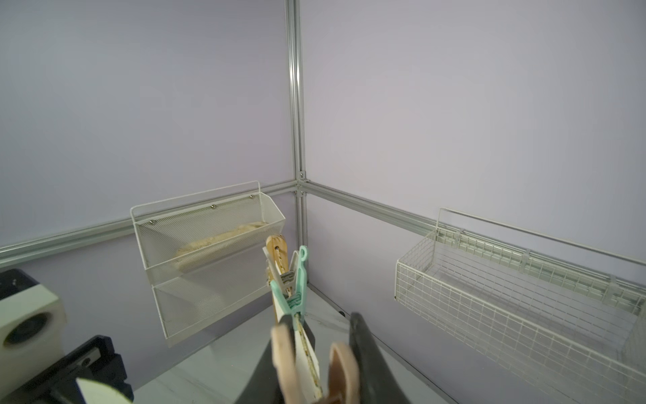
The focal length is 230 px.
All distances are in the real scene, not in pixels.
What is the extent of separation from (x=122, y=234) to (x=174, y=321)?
0.748 ft

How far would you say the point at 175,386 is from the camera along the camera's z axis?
575 millimetres

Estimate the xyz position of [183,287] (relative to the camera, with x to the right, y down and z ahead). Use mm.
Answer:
(-369, 227, 614)

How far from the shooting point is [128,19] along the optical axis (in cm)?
45.7

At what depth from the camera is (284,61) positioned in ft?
2.288

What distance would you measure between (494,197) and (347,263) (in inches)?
17.61

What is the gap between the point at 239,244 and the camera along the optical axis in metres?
0.570

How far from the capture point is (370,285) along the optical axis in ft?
2.227

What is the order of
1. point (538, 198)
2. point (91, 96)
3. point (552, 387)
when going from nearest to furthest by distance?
point (538, 198), point (552, 387), point (91, 96)

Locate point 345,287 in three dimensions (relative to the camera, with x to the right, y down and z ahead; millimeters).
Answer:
(89, 287, 770)

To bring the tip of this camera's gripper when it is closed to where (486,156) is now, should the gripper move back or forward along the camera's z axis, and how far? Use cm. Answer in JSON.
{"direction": "forward", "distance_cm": 30.1}

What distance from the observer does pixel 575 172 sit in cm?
32.0

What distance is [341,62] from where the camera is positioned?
0.587 metres

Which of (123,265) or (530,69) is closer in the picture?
(530,69)

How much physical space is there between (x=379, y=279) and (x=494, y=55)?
52.9 cm

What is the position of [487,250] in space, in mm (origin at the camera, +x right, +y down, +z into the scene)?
(309, 91, 416)

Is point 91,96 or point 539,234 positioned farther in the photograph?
point 91,96

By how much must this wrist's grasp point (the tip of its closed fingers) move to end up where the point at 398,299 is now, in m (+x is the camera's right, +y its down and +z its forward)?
(0.139, 0.117, 0.304)

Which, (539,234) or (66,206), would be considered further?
(66,206)

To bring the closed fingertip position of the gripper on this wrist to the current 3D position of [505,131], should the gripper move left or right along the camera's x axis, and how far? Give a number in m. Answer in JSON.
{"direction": "right", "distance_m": 0.304}

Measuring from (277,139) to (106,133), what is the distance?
41.0 cm

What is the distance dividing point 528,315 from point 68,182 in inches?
35.37

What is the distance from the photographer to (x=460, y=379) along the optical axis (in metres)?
0.527

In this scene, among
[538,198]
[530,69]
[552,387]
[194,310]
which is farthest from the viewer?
[194,310]

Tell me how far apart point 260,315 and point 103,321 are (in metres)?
0.405

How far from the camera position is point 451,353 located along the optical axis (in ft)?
1.745

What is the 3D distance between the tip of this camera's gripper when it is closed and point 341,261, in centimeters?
68.4
